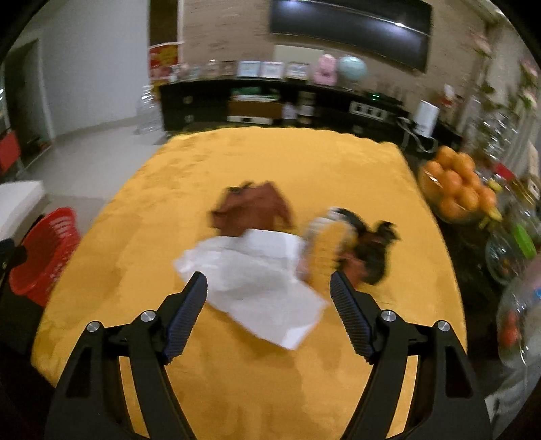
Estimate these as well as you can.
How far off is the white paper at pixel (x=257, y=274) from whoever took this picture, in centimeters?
18.3

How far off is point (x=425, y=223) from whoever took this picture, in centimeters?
29.6

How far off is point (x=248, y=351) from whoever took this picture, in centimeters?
16.4

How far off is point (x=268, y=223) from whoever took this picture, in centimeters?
24.4

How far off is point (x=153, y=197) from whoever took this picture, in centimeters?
30.3

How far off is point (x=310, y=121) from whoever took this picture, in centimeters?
134.4

